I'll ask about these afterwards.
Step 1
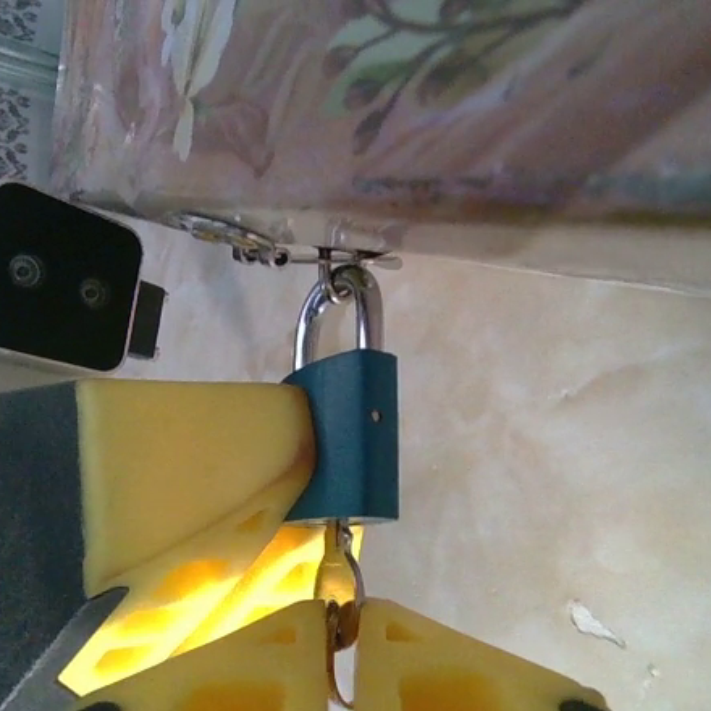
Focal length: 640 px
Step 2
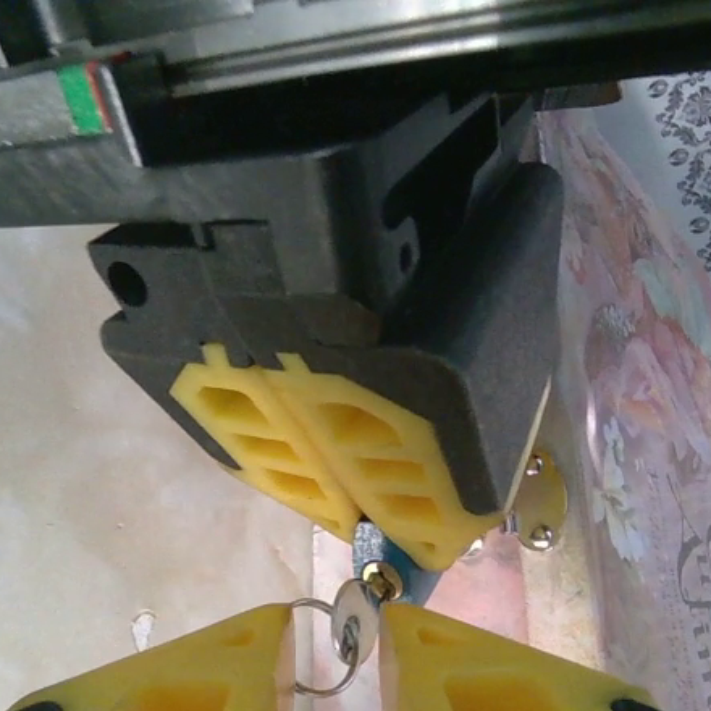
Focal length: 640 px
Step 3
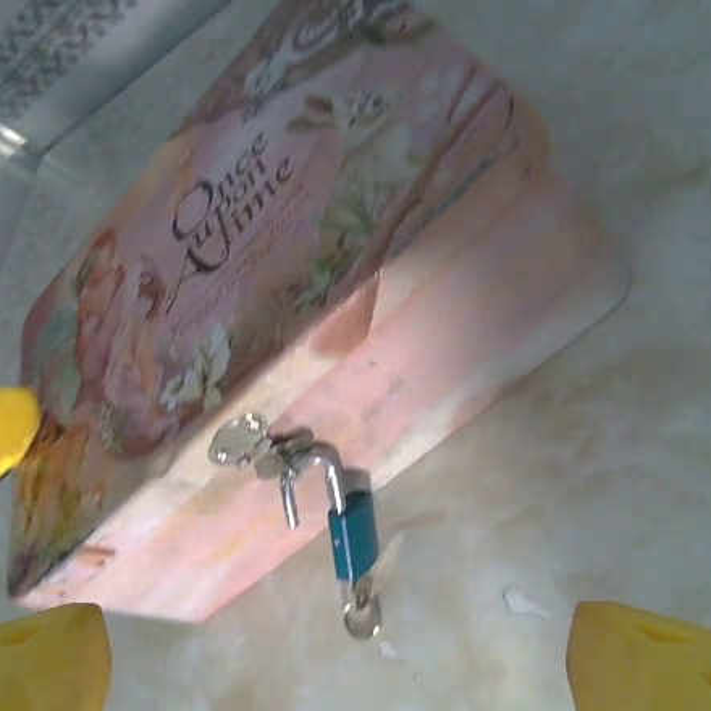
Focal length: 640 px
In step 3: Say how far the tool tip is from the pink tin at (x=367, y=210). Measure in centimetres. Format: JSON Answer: {"result_cm": 12.5}
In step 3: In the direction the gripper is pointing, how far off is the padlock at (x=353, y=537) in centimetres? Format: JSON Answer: {"result_cm": 10.7}
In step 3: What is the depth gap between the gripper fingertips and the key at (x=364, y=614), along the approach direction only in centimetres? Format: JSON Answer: {"result_cm": 10.7}
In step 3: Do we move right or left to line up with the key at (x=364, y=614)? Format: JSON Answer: {"result": "right"}
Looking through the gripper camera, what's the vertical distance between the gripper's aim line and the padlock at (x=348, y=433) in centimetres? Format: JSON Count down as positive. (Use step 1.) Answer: {"down_cm": -2.6}
